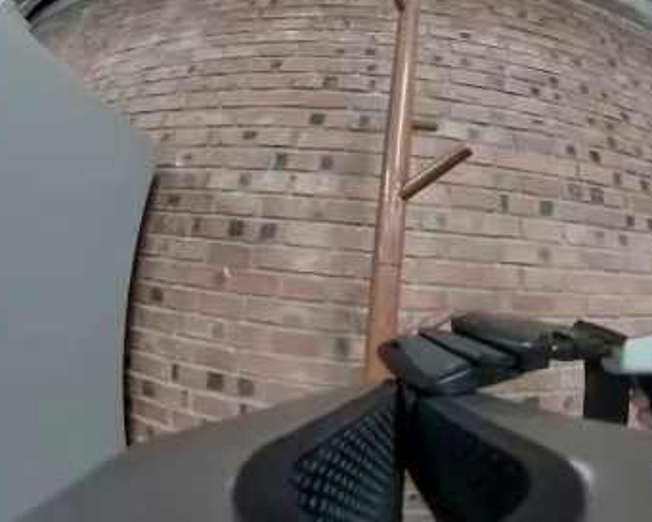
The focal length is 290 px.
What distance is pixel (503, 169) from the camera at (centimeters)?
Its depth is about 56.8 cm.
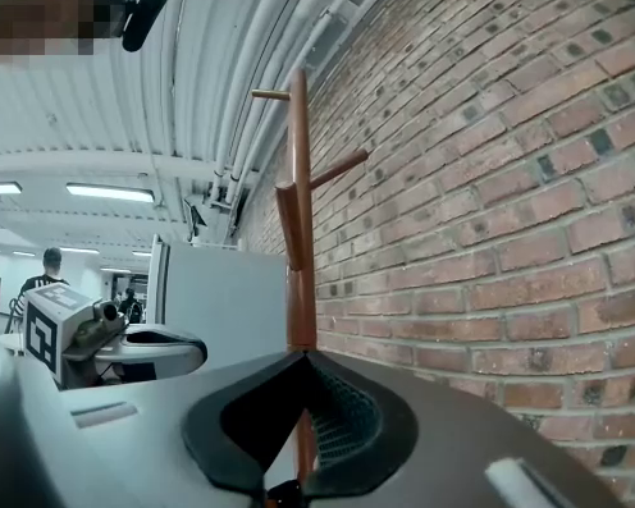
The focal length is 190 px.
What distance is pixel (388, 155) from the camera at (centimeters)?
Its depth is about 48.0 cm.
